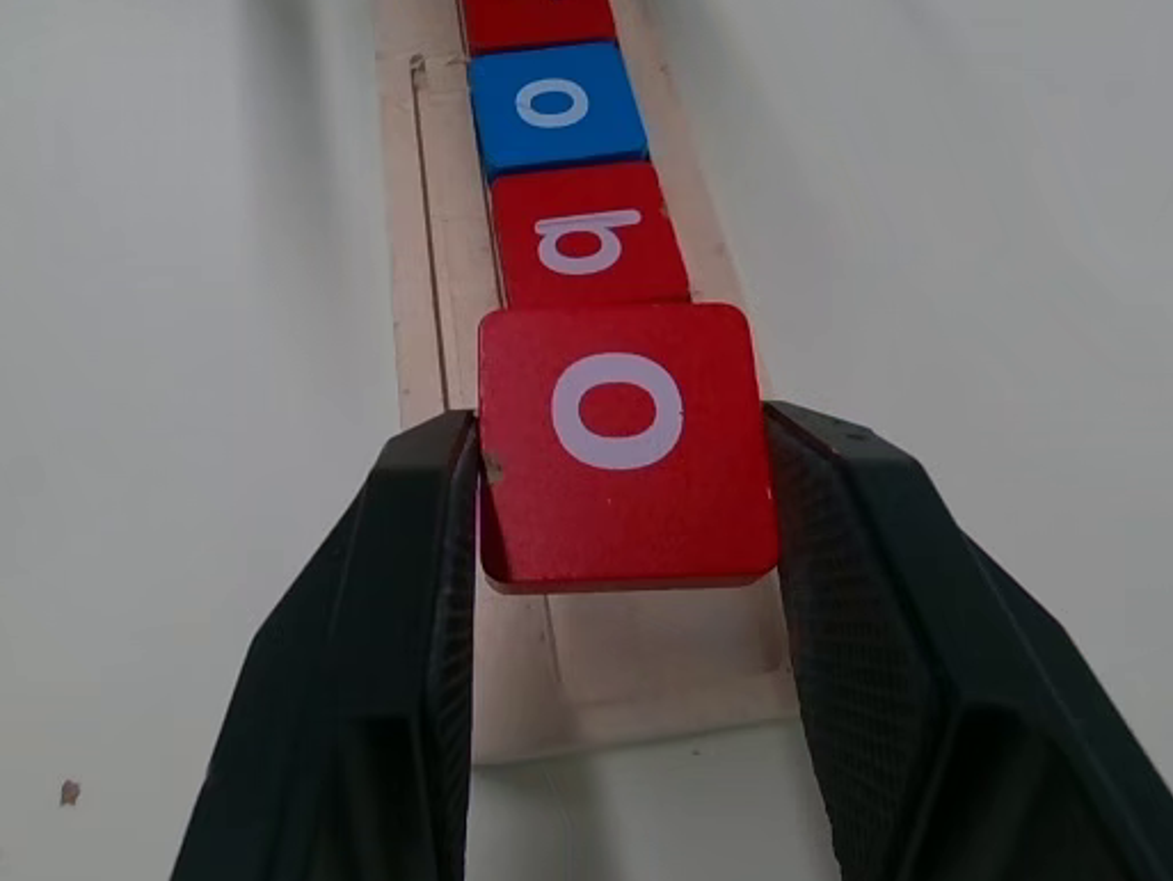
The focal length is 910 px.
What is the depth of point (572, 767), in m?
0.127
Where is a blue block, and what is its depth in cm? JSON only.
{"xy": [552, 106], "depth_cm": 17.7}
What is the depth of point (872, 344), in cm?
16.3
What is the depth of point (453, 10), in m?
0.198
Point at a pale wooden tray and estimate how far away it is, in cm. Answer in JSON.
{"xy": [593, 671], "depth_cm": 13.0}
